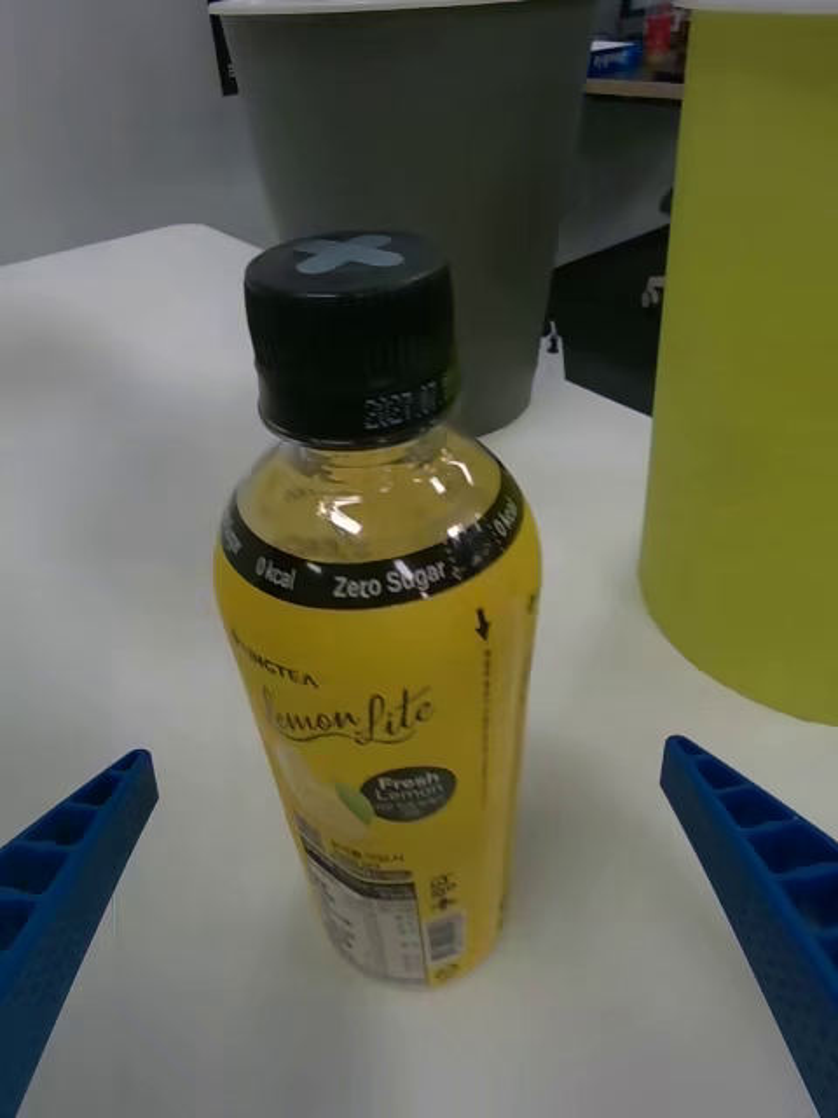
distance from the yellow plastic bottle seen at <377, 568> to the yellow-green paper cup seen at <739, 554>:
19.6 cm
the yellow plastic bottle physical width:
5.7 cm
